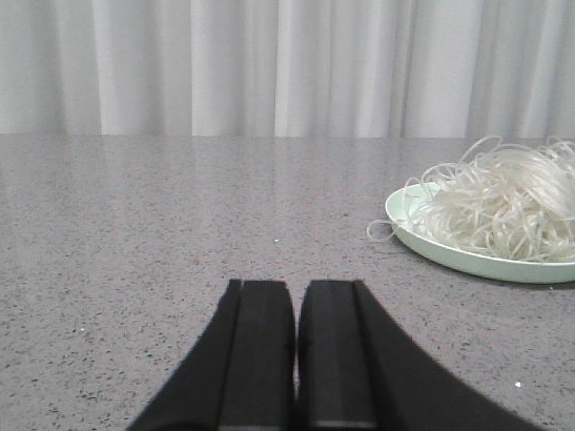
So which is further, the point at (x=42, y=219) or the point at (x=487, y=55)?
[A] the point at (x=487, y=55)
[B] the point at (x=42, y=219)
A
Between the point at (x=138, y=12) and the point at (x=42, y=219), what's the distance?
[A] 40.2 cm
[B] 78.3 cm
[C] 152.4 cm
A
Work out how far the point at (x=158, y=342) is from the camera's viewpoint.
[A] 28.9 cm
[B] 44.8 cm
A
